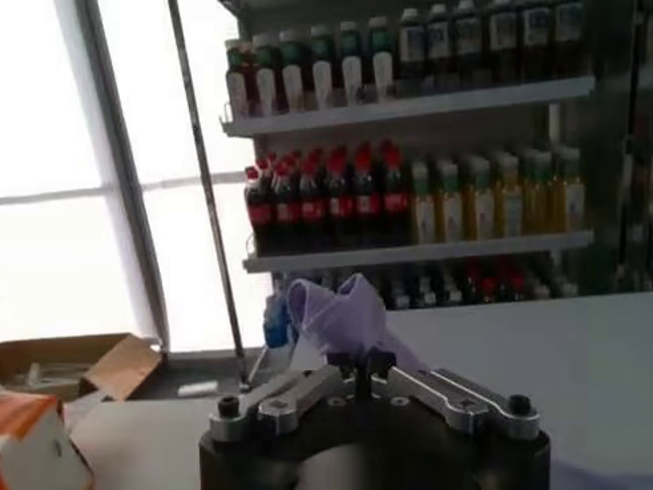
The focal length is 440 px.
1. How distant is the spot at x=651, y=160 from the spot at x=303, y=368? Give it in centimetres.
84.0
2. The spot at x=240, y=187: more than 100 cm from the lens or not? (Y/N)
Y
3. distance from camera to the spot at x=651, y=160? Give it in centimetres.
88.0
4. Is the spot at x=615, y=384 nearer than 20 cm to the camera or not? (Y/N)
N
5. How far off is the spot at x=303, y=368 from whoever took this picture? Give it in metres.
0.519
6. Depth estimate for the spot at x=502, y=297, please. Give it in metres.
1.140
